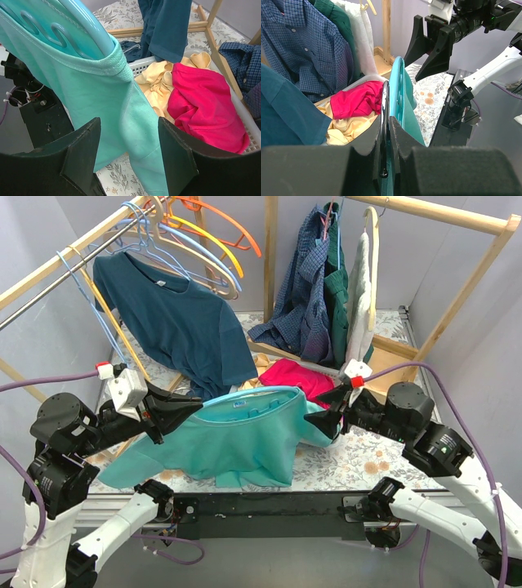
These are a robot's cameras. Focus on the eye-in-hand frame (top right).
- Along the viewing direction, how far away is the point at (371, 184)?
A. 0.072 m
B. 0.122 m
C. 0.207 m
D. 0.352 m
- A
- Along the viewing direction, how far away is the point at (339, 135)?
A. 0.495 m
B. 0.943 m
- A
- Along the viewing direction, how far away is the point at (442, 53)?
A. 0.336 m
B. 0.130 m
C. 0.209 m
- A
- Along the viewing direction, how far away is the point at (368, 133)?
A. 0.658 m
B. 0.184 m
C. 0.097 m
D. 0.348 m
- C
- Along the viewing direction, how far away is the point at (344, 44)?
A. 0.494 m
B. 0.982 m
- A
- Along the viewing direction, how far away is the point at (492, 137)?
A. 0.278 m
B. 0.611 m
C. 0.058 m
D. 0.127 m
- B
